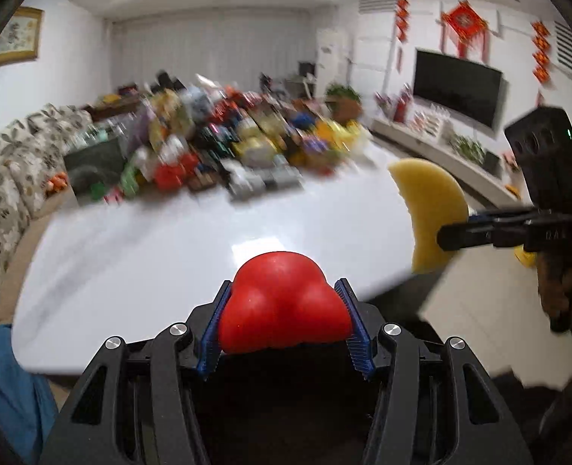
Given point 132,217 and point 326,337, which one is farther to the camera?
point 132,217

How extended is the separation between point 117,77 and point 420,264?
5.152 metres

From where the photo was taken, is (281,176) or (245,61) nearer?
(281,176)

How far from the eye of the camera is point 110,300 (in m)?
0.183

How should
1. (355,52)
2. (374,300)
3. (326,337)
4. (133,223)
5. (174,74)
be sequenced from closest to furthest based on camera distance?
(326,337) → (374,300) → (133,223) → (355,52) → (174,74)

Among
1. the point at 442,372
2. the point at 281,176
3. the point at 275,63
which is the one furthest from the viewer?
the point at 275,63

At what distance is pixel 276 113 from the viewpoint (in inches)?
17.11

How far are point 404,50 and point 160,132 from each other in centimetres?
341.6

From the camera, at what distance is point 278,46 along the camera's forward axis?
12.115 ft

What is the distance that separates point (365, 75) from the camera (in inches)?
114.66

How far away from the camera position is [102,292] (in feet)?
0.616

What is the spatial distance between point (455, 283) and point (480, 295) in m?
0.226

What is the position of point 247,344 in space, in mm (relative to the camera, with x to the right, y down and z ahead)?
(-15, 43, 81)

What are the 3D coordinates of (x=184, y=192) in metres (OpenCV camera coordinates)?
(-0.163, -0.064, 0.346)

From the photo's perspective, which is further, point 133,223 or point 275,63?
point 275,63

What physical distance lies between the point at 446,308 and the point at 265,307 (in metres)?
1.397

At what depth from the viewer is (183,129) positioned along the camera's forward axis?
343mm

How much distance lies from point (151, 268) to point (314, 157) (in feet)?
1.028

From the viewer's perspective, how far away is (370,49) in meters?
2.594

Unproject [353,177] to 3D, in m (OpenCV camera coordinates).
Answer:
(0.127, -0.105, 0.420)

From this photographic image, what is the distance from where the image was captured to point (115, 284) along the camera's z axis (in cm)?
19.9

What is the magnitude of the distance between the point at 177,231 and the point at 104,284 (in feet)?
0.384

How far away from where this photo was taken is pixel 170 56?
3064 mm
